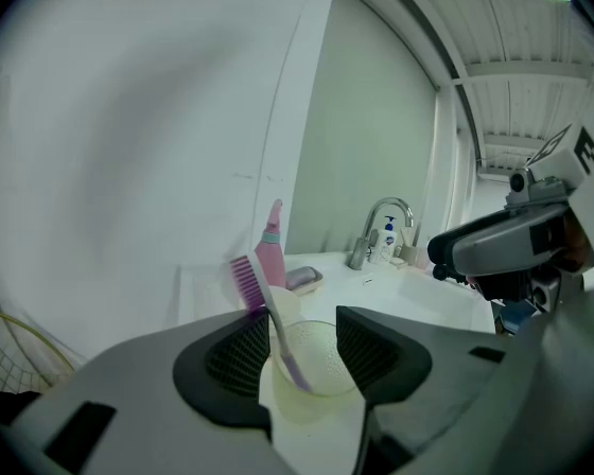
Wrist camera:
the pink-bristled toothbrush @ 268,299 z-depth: 0.090 m
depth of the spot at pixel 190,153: 0.275 m
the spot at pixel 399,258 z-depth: 0.718 m
